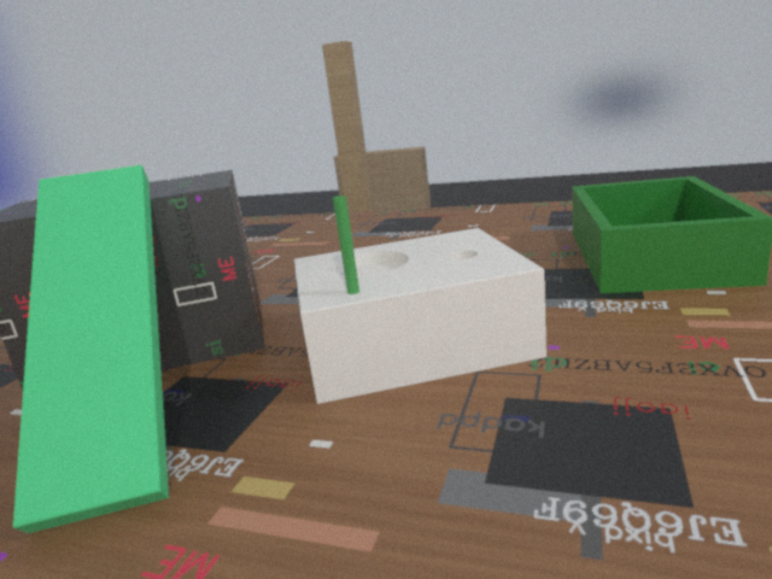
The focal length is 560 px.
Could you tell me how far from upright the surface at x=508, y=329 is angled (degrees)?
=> 0°
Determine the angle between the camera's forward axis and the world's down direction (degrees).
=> 70°
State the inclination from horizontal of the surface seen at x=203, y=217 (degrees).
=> 90°
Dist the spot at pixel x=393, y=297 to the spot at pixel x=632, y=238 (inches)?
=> 6 inches
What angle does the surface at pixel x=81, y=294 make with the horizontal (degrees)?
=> 39°
